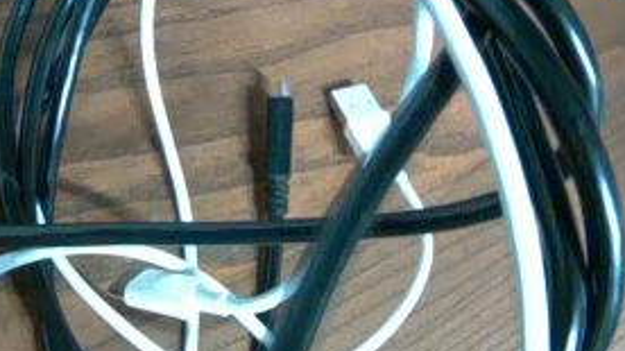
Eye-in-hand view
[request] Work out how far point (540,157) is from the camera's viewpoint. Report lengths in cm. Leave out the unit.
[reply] 10.6
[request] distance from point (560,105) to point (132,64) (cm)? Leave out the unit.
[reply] 12.1
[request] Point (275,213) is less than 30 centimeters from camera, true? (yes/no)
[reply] yes
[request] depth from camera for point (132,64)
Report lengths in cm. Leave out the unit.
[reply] 19.2
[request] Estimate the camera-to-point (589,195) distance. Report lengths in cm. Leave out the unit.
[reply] 10.2
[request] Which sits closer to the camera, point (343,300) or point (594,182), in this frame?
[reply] point (594,182)
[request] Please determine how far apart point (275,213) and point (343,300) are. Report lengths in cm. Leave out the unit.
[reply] 3.2
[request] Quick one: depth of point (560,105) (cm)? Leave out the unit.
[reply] 10.2
